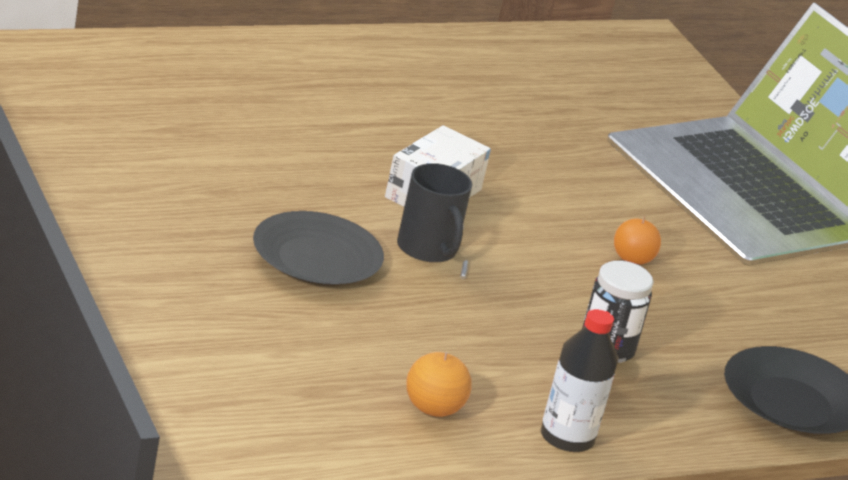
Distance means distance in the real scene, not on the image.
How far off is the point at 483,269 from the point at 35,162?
1.940 feet

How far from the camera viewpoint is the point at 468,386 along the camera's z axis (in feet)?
9.205

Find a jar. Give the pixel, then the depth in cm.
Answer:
(623, 302), 294.1 cm

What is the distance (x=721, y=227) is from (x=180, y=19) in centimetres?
225.8

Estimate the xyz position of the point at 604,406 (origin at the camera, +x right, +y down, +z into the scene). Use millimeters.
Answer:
(208, 192, 2807)

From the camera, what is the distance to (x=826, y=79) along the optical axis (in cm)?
349.6

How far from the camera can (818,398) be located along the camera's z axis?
118.40 inches

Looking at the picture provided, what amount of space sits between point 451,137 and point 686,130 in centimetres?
43.3

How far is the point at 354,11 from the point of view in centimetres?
550.3

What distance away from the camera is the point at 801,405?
2.987 meters

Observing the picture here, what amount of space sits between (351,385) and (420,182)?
14.91 inches

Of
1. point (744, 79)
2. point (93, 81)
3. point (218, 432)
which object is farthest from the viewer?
point (744, 79)

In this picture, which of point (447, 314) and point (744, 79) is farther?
point (744, 79)

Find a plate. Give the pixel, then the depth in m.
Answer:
[790,388], 3.014 m

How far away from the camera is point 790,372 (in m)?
3.038

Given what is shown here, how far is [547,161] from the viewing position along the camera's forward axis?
11.134ft

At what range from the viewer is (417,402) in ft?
9.194

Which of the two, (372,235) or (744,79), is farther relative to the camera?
(744,79)

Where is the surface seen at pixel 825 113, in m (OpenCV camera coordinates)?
(0.572, -0.180, 3.478)
